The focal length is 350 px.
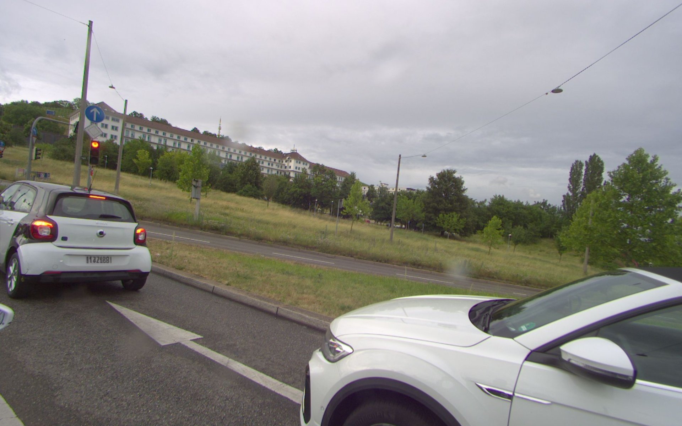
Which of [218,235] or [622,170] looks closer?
[218,235]

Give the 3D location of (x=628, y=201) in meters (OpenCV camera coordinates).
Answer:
(21.88, -1.56, 26.84)

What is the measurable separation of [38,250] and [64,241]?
0.92 feet

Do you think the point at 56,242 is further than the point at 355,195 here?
No

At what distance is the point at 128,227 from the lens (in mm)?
5370

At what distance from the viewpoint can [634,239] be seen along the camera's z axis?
25.4 meters

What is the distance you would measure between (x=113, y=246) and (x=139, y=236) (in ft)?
1.44

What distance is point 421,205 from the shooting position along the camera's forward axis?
7994 centimetres

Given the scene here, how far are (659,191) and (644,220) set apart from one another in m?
2.42

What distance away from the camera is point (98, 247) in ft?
16.3

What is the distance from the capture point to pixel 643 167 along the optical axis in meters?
25.9

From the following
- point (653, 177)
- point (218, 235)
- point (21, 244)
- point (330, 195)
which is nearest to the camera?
point (21, 244)

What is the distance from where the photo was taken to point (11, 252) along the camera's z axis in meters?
4.79

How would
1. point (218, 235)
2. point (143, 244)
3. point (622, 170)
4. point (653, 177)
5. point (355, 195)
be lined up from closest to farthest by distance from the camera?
point (143, 244), point (218, 235), point (653, 177), point (622, 170), point (355, 195)

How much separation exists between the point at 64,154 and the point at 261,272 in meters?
89.3

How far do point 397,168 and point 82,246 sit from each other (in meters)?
39.9

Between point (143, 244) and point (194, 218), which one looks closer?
point (143, 244)

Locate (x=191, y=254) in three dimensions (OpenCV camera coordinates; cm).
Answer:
(-453, 91, 1054)

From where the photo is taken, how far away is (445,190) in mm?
74694

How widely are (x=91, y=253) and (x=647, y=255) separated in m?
32.6

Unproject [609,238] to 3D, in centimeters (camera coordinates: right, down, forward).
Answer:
(2013, 113, 2640)

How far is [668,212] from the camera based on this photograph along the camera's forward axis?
23.6 meters

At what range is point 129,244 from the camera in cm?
534
